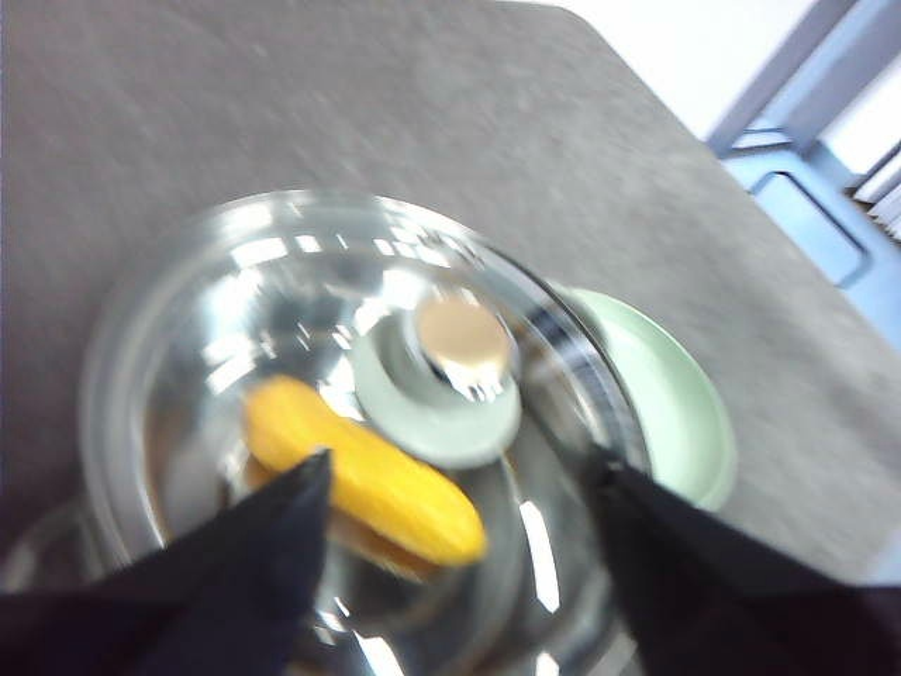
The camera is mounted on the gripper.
Q1. Tool tip moves 2 in along its heading. Still short of the knob at 458,345 afterwards? (yes/no)
A1. yes

